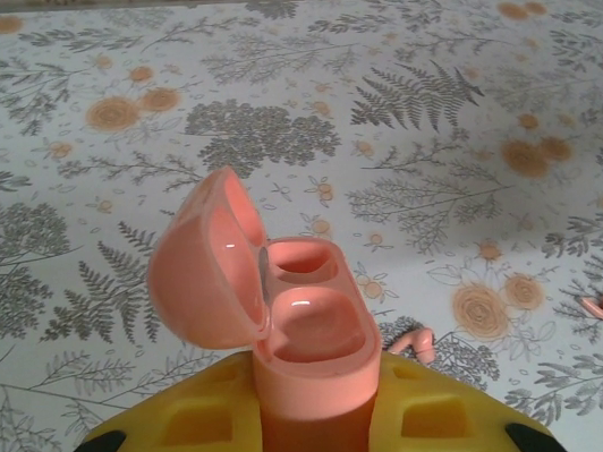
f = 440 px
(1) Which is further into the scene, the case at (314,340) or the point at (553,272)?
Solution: The point at (553,272)
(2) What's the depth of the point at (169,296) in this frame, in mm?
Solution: 72 millimeters
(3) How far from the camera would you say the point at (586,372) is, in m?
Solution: 0.296 meters
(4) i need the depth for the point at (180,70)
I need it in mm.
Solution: 409 millimeters
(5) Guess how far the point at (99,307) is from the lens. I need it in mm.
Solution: 278 millimeters
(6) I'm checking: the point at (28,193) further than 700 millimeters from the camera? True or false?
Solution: False
